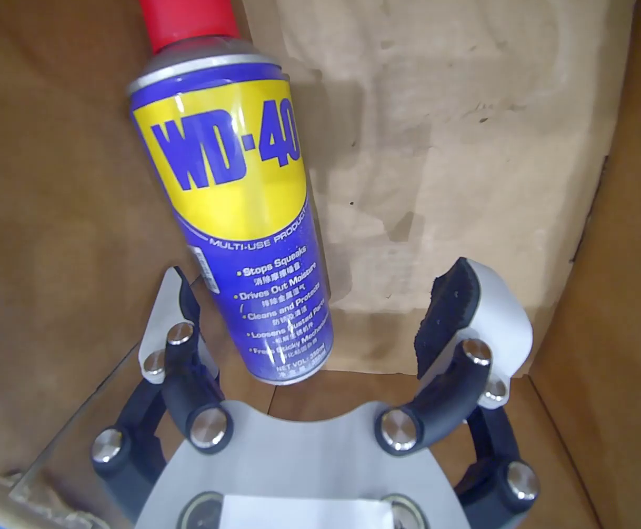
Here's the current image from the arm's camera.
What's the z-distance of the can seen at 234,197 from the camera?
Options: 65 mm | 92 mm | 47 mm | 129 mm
92 mm
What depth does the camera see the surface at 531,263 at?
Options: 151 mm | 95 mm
151 mm
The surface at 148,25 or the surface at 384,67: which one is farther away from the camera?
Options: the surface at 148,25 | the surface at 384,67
the surface at 384,67
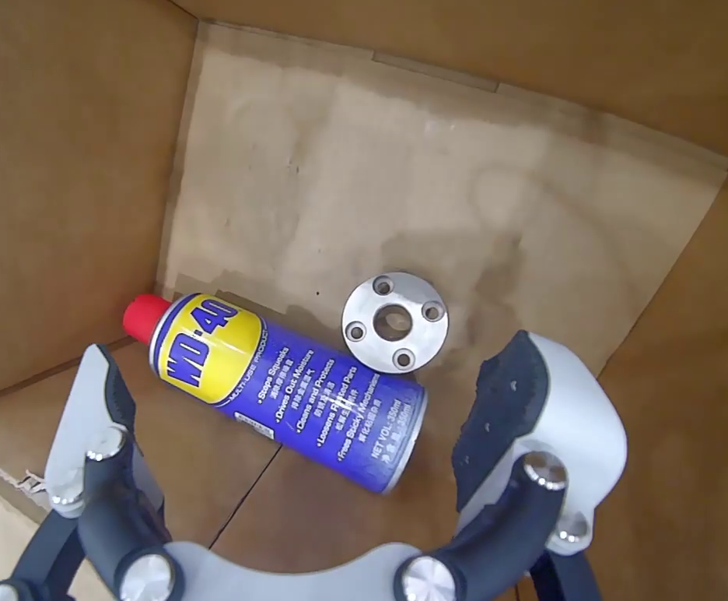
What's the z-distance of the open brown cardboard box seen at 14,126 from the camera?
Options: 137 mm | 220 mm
137 mm
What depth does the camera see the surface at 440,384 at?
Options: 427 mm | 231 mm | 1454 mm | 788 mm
231 mm
